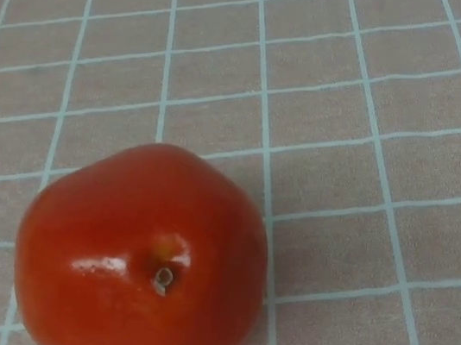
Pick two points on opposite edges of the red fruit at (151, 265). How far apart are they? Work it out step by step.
Actual size ≈ 7.7 cm
Endpoints: (25, 325), (258, 216)
Size in pixels = √((258 - 25)² + (325 - 216)²) = 257 px
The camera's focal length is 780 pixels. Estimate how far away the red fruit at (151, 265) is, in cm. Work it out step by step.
Distance = focal length · actual size / size in pixels = 780 · 7.7 / 257 = 23.4 cm
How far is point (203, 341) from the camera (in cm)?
23.1
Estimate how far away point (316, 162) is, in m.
0.336
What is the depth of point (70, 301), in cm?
22.0
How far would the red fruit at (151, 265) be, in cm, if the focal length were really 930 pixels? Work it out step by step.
Distance = focal length · actual size / size in pixels = 930 · 7.7 / 257 = 27.9 cm
